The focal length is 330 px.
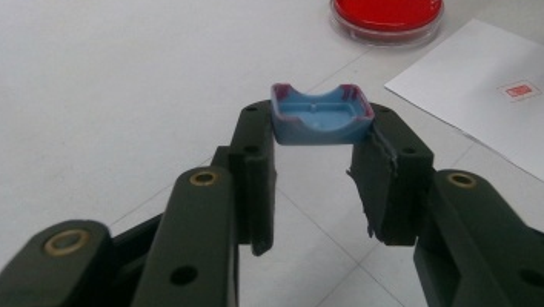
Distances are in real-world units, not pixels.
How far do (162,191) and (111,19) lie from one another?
0.603 ft

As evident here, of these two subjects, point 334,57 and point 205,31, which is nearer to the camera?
point 334,57

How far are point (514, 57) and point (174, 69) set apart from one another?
8.85 inches

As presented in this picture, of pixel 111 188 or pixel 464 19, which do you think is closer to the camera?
pixel 111 188

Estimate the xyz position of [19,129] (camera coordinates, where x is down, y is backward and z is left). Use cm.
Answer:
(-1.4, -21.0, 15.2)

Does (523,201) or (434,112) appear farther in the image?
(434,112)

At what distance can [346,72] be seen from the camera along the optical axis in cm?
21.4

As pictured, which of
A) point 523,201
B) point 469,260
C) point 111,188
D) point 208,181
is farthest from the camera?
point 111,188

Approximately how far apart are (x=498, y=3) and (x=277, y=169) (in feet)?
0.734

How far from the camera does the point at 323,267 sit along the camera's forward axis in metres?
0.139

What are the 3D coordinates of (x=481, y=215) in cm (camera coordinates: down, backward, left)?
(1.2, -6.0, -4.0)

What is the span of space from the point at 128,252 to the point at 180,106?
15.0cm

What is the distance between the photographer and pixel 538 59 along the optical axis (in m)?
0.205

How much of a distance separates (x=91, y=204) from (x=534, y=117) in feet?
0.789

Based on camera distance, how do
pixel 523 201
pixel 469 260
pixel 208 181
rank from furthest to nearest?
pixel 523 201 > pixel 208 181 > pixel 469 260

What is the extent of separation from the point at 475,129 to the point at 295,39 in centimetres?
13.4

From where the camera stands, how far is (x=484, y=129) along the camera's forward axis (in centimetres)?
17.5

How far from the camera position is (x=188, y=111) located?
206mm

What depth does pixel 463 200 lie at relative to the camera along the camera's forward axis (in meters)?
0.065

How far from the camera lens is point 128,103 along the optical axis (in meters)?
0.215

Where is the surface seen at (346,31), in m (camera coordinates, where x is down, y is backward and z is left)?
(-0.089, -0.241, -0.054)

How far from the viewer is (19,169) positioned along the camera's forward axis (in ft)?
0.622

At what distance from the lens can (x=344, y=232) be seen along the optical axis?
0.486 ft
